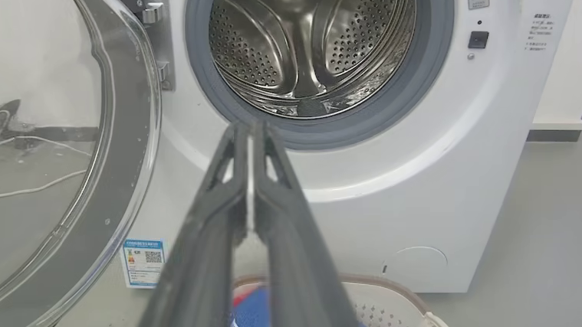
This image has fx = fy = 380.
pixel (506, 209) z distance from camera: 97.4 cm.
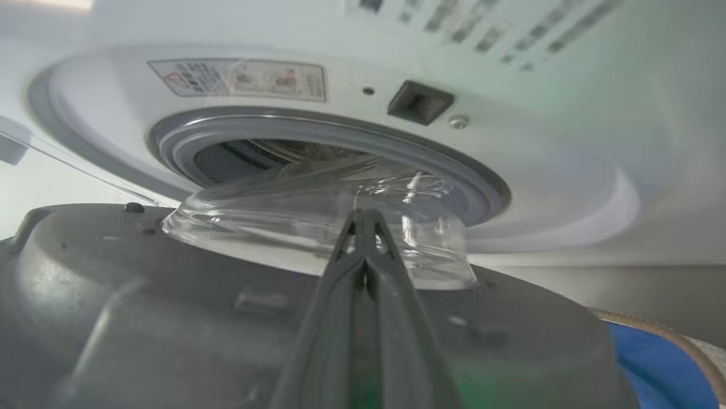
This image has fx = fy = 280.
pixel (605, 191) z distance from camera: 17.7 cm.
